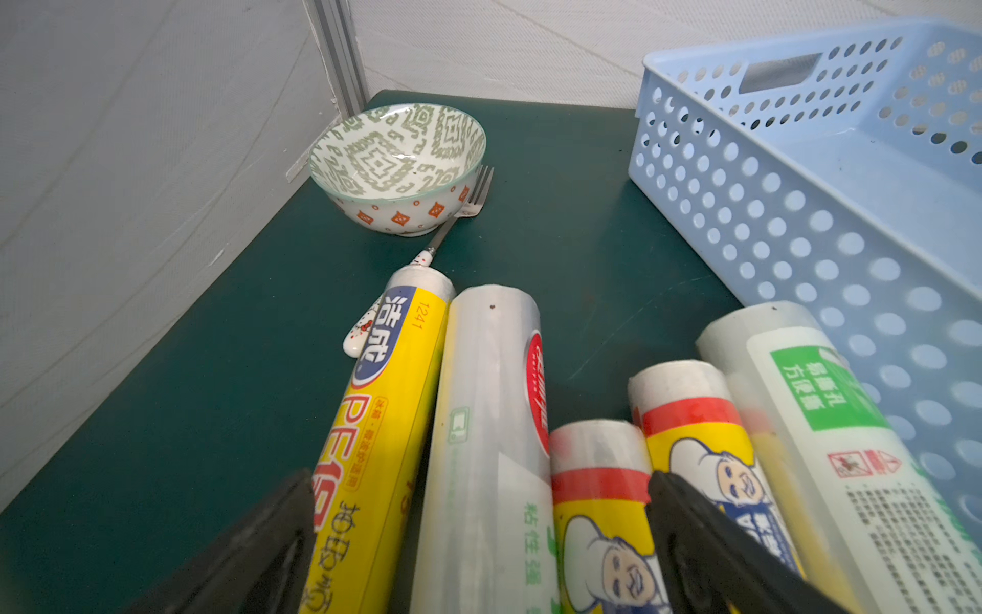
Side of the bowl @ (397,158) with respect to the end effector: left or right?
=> left
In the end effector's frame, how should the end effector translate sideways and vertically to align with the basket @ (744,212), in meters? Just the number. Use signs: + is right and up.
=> 0.146, 0.040
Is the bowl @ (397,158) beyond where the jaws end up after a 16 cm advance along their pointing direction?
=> Yes.
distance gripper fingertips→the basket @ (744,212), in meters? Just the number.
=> 0.200
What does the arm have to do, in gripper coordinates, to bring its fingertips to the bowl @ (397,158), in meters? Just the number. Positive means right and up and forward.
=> -0.077, 0.053, 0.253
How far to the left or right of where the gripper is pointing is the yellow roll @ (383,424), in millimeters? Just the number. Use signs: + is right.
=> -42
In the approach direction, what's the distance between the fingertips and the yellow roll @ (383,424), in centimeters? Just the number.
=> 4.0
